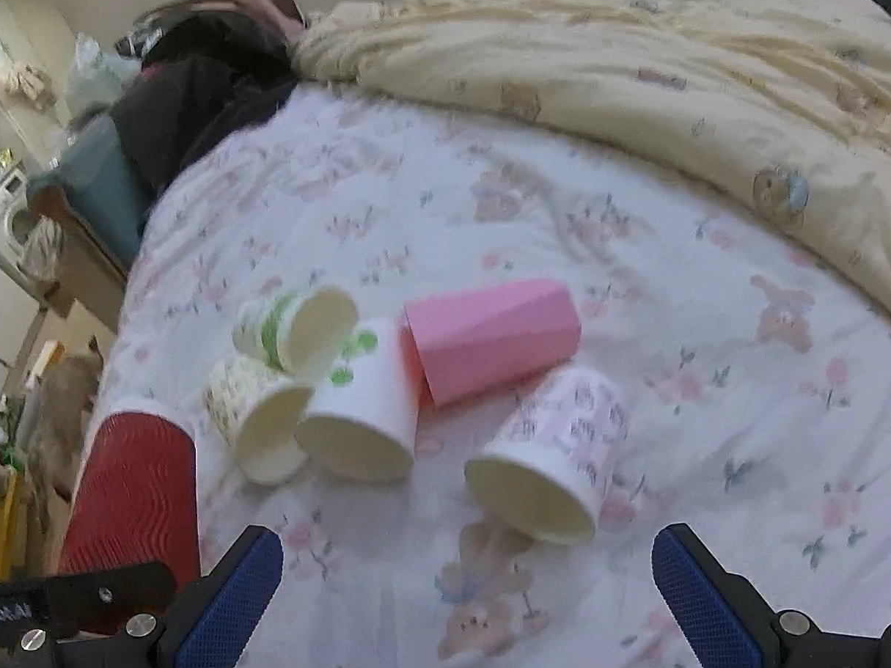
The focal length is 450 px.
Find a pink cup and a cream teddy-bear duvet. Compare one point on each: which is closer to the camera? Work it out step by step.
Pink cup: at (493, 339), depth ≈ 24.8 cm
Cream teddy-bear duvet: at (742, 97), depth ≈ 31.2 cm
Compare the depths: 24.8 < 31.2
Closer: pink cup
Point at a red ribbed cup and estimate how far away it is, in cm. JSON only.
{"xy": [133, 493], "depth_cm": 17.0}
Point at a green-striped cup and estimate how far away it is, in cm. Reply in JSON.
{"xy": [295, 328], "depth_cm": 27.4}
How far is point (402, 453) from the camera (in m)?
0.240
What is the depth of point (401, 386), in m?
0.250
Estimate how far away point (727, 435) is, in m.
0.229
